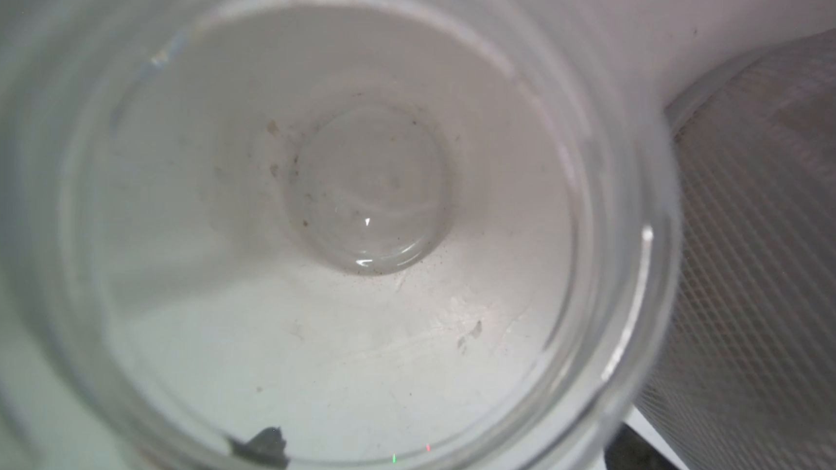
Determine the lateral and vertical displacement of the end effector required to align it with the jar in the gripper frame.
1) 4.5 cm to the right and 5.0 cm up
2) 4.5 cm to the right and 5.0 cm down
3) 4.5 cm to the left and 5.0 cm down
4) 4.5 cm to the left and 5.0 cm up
4)
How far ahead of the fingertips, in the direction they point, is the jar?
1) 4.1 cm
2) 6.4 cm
2)
